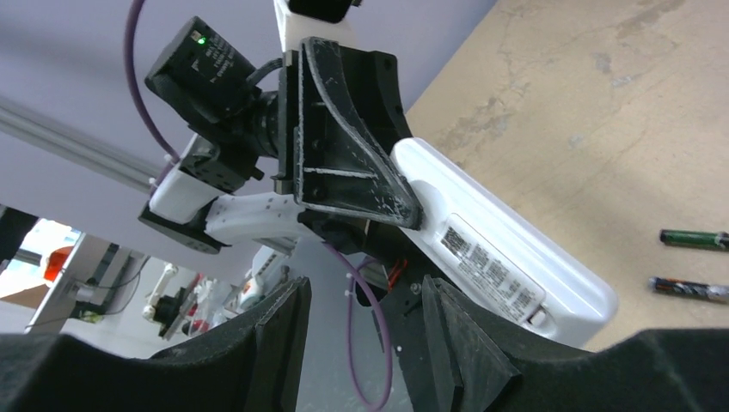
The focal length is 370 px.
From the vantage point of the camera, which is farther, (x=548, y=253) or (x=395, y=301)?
(x=395, y=301)

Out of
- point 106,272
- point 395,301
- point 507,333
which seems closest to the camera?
point 507,333

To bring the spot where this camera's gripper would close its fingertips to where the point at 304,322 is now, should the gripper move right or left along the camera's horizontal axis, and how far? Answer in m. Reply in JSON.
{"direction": "left", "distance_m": 0.023}

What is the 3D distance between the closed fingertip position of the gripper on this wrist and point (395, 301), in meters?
0.329

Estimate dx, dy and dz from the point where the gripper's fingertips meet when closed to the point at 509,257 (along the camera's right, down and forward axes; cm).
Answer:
(6.2, -0.6, 1.4)

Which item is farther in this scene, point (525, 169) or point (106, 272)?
point (106, 272)

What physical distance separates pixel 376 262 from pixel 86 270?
938mm

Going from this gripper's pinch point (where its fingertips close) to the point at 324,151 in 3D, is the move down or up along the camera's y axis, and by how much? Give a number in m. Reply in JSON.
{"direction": "up", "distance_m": 0.063}

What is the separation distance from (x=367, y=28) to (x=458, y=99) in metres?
0.197

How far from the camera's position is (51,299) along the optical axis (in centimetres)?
96.2

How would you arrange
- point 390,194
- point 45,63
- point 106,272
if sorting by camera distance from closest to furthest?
point 390,194, point 45,63, point 106,272

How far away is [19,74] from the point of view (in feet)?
1.816

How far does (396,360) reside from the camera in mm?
423

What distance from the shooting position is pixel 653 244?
275 mm

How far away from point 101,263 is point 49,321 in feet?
0.599

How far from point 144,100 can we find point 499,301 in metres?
0.639

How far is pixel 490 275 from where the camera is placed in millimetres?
170

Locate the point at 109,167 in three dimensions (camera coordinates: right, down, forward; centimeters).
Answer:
(-45.0, -7.4, 63.4)

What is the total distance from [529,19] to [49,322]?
1297 millimetres

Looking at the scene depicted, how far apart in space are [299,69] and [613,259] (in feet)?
0.898

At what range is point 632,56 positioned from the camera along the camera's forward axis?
36.0cm

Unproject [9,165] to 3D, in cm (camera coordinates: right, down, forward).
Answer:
(-64.8, -8.2, 66.2)

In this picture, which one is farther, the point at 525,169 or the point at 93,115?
the point at 93,115

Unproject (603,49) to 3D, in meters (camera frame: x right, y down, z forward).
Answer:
(0.246, -0.171, 0.391)

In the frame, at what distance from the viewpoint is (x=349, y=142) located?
0.216 meters

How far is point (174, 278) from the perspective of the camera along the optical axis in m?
1.483

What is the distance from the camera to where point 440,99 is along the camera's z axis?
607 mm
